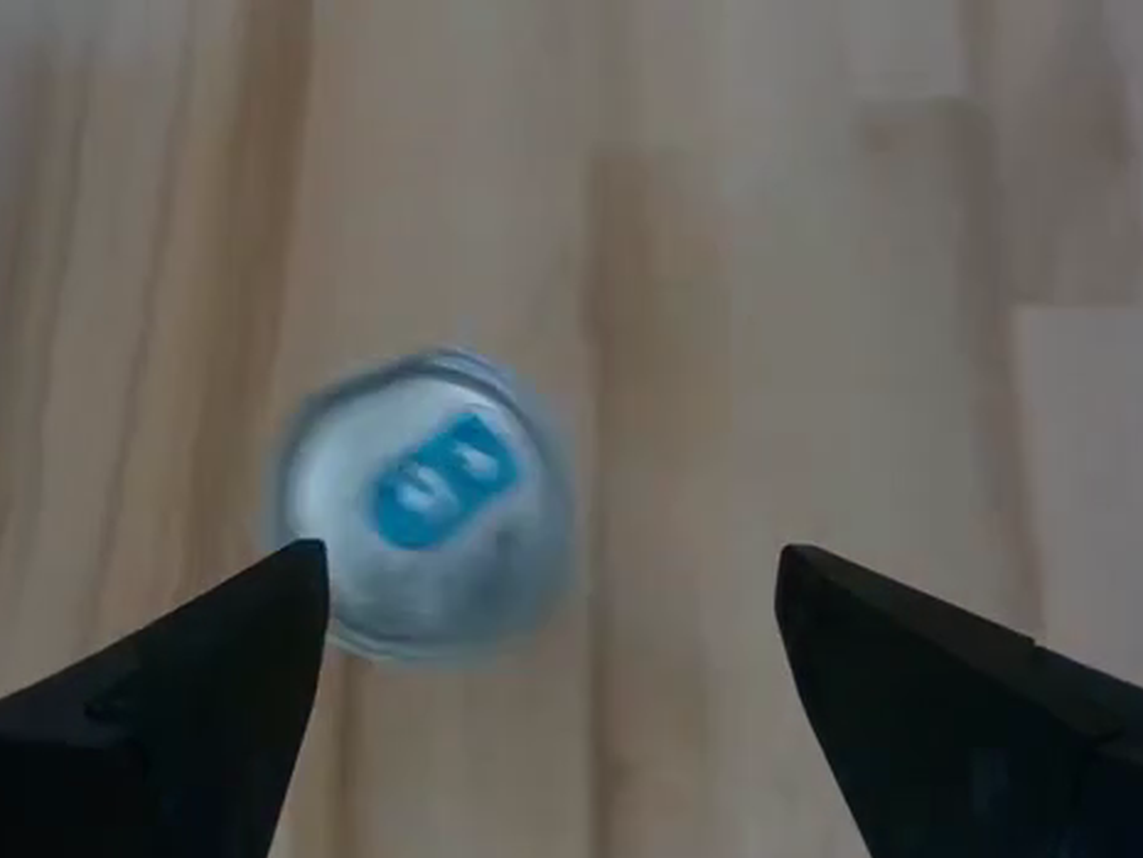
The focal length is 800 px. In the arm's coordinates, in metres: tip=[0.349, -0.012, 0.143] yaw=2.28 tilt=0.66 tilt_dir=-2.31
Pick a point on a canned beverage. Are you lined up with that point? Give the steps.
Canned beverage: at (424, 475)
Going straight down, the gripper lands at: (581, 654)
Offset right in the image ≈ -0.024 m
Offset up in the image ≈ 0.021 m
Image right, in the arm's axes = (cos(yaw), sin(yaw)) = (cos(2.28), sin(2.28)) = (-0.651, 0.759)
Image up, in the arm's axes = (-sin(yaw), cos(yaw)) = (-0.759, -0.651)
Move = offset right · image right + offset up · image up = -0.024 · (-0.651, 0.759) + 0.021 · (-0.759, -0.651) = (0.000, -0.032) m
Goal = tip + move = (0.349, -0.012) + (0.000, -0.032) = (0.349, -0.044) m
Distance to move = √(0.000² + (-0.032)²) = 0.032 m
Lined up (within 0.02 m)? 0.032 ≥ 0.02, so no
